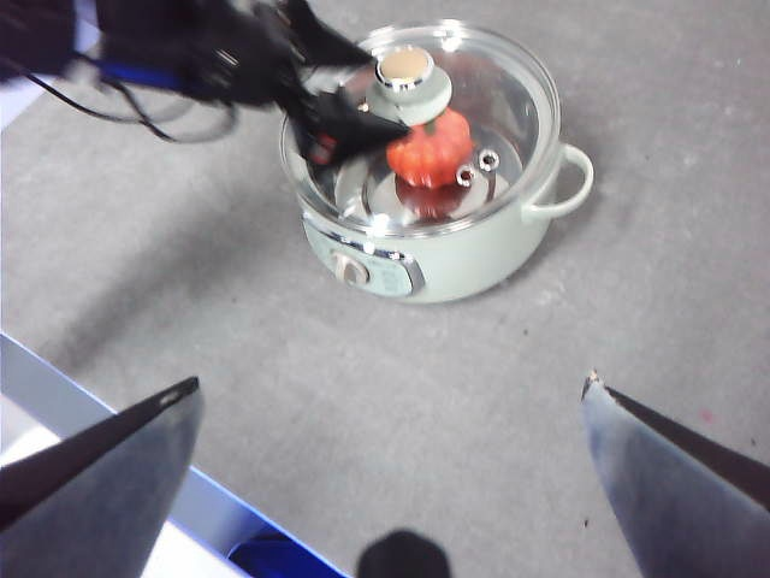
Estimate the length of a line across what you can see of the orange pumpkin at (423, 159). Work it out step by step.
Actual size ≈ 7.7 cm
Edges: (396, 174), (469, 135)
Size in pixels = sqrt((469 - 396)^2 + (174 - 135)^2) = 83 px
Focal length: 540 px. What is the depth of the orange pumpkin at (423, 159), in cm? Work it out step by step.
Distance = focal length * actual size / size in pixels = 540 * 7.7 / 83 = 50.1 cm
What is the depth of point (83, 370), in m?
0.56
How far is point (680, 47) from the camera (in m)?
0.64
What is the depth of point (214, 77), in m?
0.36
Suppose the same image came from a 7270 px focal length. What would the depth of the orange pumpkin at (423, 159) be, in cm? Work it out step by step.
Distance = focal length * actual size / size in pixels = 7270 * 7.7 / 83 = 674.4 cm
